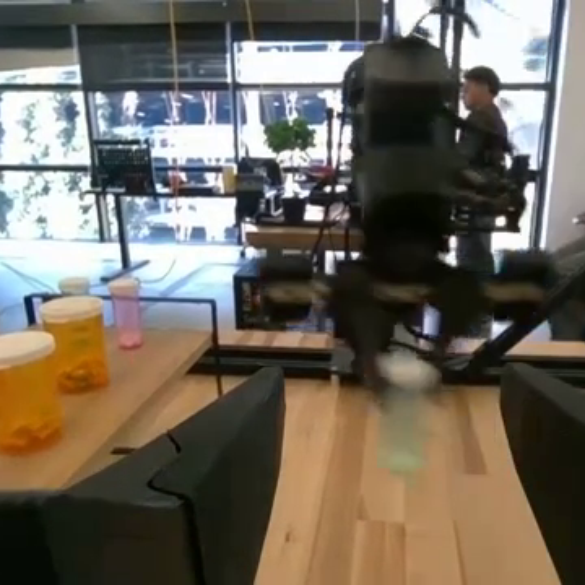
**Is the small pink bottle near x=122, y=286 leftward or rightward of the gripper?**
Horizontally, the small pink bottle near x=122, y=286 is offset from the gripper to the left.

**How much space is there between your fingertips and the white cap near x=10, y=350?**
Straight-line range from the fingertips to the white cap near x=10, y=350: 293 millimeters.

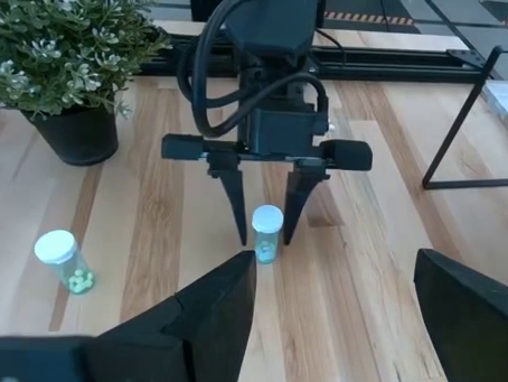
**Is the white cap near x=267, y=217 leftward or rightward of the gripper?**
Horizontally, the white cap near x=267, y=217 is offset from the gripper to the left.

